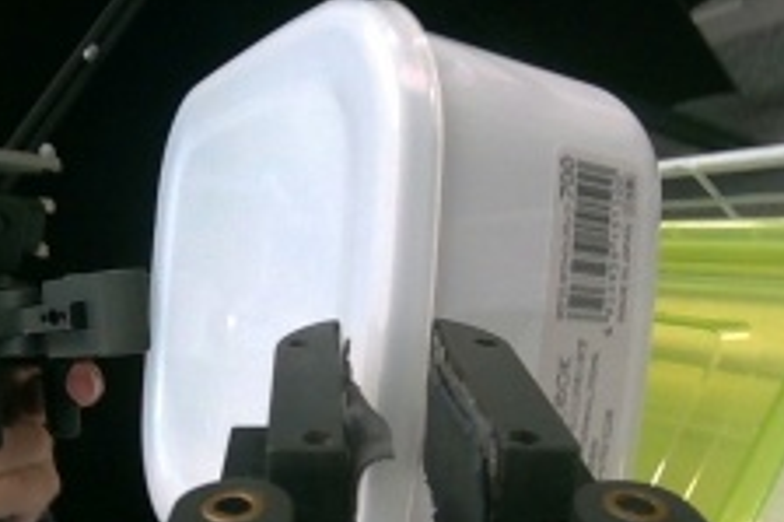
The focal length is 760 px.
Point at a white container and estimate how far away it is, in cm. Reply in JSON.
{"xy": [397, 169], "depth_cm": 10.7}
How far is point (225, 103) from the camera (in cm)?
17.6
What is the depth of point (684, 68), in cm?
139.2
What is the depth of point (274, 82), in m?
0.155
